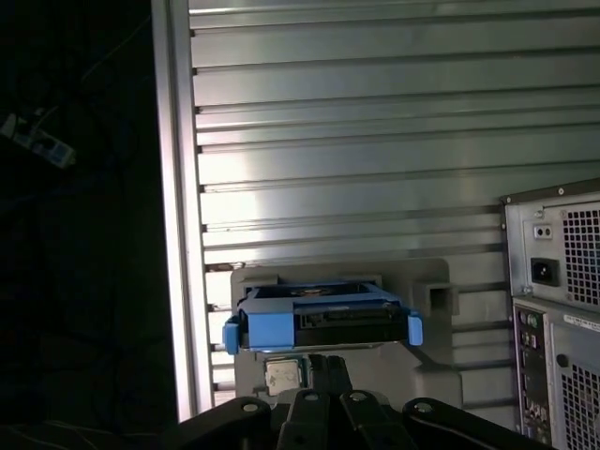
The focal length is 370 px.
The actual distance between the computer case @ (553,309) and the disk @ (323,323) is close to 0.220 m.
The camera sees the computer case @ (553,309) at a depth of 0.309 m.
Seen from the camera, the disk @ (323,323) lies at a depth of 0.218 m.
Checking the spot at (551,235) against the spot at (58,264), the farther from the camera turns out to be the spot at (58,264).
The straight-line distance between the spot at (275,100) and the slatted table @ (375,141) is 0.110 m.
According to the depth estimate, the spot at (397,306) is 0.231 m from the camera.
